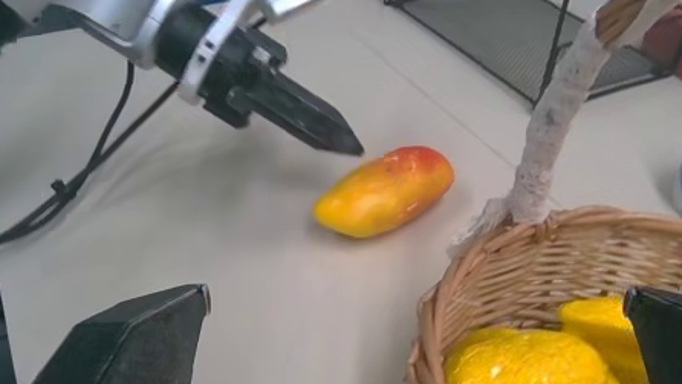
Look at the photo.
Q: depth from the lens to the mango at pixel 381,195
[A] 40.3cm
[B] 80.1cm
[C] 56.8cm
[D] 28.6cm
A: [A] 40.3cm
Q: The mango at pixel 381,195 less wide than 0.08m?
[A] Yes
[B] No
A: [A] Yes
